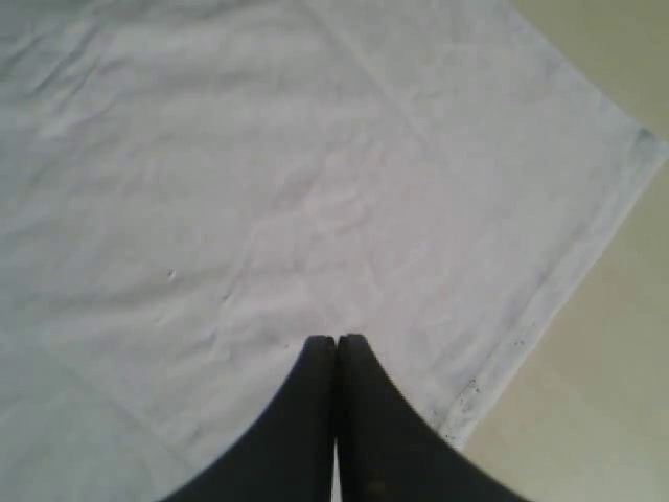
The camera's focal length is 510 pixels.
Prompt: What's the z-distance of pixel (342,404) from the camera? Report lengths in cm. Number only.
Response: 9.5

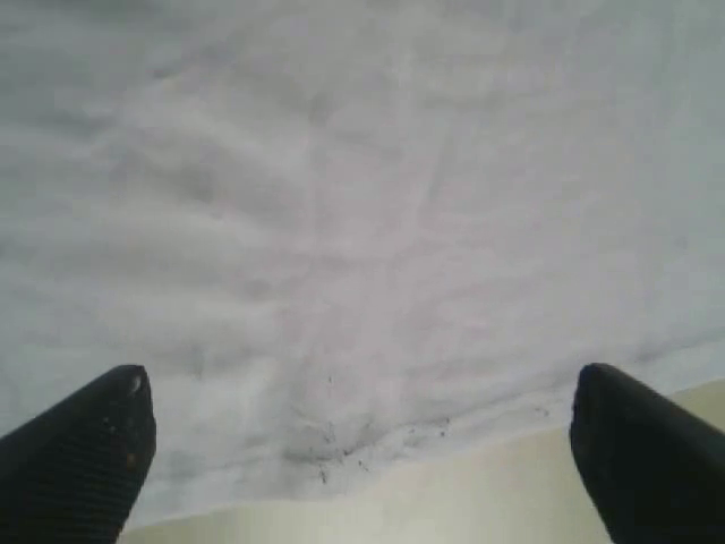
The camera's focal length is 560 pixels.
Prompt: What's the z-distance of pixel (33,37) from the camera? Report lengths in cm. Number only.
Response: 15.3

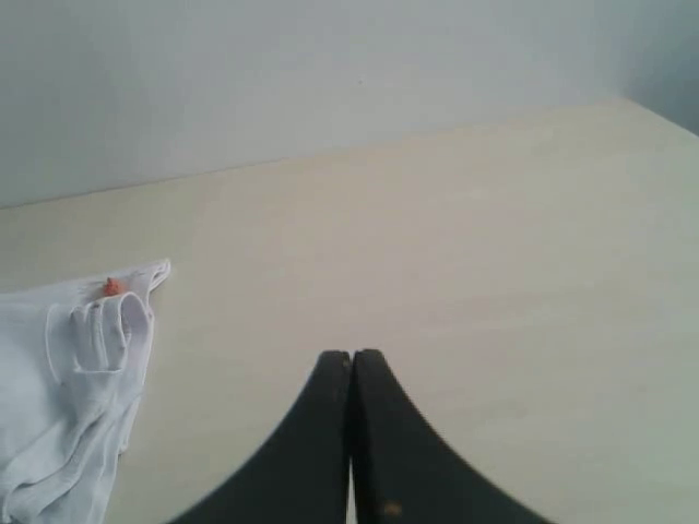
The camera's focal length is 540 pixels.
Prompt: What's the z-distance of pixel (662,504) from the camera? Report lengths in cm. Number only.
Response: 26.3

